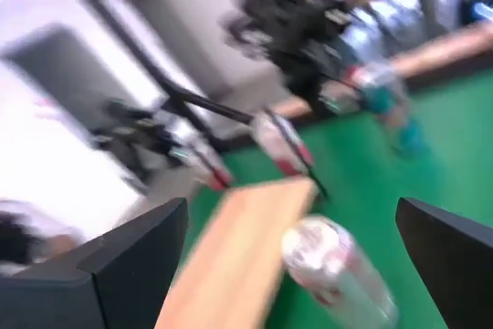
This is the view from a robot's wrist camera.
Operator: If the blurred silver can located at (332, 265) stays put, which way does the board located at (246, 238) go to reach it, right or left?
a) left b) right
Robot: b) right
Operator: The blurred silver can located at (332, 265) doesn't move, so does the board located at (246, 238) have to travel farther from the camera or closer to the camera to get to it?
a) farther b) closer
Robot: b) closer
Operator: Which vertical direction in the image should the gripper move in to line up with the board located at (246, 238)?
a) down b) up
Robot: a) down
